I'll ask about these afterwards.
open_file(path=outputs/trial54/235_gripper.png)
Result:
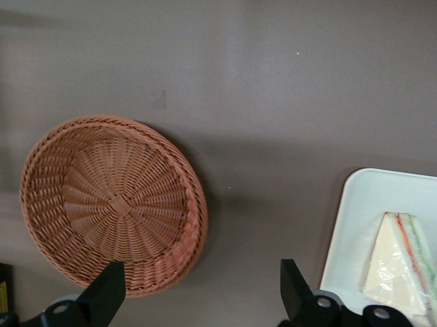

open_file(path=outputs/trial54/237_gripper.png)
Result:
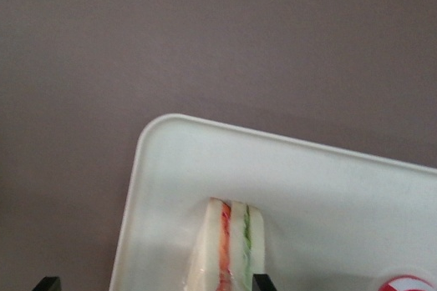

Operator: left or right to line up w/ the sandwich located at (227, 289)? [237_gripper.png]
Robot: right
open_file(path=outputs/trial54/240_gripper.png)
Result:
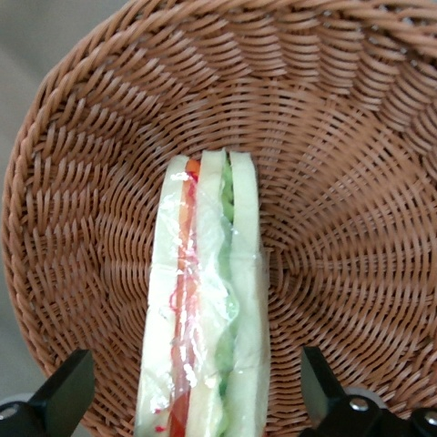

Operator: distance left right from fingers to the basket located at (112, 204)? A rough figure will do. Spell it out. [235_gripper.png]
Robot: left by seventeen centimetres
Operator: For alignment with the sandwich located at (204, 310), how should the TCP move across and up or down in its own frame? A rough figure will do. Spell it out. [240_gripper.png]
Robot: right by zero centimetres / up by two centimetres
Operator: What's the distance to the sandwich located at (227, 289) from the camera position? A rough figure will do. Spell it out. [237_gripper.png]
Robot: twenty-three centimetres
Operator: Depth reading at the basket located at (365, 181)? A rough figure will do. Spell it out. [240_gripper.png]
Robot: twenty centimetres
